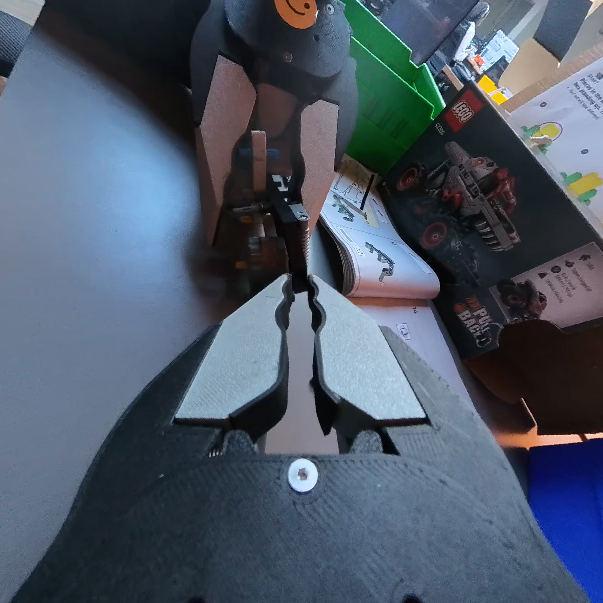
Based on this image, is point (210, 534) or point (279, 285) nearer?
point (210, 534)

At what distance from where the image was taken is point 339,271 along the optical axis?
247mm

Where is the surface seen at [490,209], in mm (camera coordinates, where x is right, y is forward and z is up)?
(187, 250, 91)

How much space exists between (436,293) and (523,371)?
13.6cm

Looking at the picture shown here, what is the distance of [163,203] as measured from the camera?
18.8 centimetres

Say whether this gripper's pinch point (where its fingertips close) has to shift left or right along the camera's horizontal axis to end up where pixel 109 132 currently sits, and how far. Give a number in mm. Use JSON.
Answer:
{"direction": "left", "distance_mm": 146}

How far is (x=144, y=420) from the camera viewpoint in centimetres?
6.3

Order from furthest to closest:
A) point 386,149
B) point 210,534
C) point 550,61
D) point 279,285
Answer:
1. point 550,61
2. point 386,149
3. point 279,285
4. point 210,534

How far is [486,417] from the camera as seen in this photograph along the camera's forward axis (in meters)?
0.26

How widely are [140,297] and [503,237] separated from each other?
309mm

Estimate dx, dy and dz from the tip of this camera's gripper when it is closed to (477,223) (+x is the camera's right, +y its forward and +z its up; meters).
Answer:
(0.181, 0.107, 0.066)

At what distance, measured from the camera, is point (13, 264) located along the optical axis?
13.0 centimetres

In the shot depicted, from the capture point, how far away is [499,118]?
0.24 meters

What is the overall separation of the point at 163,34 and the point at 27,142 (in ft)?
0.53

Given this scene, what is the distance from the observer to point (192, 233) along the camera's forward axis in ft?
0.62

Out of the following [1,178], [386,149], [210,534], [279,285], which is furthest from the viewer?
[386,149]

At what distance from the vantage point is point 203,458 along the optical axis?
0.183 feet

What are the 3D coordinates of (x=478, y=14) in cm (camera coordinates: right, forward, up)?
(237.3, 339.8, 385.4)

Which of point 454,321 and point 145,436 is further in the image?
point 454,321

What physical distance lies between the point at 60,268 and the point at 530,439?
1.448 ft

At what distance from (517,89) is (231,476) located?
96.79 inches

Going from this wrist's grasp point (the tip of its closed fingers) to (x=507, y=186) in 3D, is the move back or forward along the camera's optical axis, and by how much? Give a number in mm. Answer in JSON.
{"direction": "forward", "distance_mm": 85}

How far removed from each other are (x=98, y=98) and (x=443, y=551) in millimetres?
319

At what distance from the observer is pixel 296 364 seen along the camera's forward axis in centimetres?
18.2

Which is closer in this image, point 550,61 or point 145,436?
point 145,436

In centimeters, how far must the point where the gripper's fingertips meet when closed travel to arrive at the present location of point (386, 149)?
30.5

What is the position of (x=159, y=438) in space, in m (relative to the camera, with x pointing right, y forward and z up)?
(-0.033, 0.059, -0.032)
